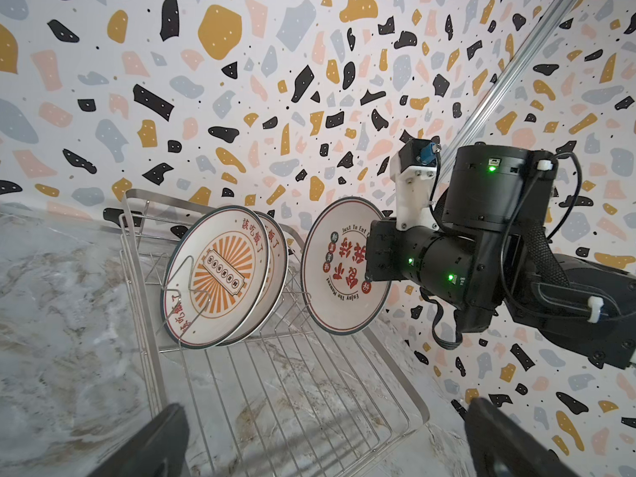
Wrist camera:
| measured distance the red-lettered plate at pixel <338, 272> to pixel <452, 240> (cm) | 22 |
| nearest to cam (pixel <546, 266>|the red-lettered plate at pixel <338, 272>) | pixel <546, 266> |
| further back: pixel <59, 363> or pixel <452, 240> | pixel <59, 363> |
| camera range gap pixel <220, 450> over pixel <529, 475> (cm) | 23 |
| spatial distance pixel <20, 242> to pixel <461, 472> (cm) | 72 |
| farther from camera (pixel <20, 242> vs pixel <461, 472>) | pixel <461, 472> |
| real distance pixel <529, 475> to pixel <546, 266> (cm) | 18 |
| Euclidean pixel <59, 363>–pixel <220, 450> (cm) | 18 |
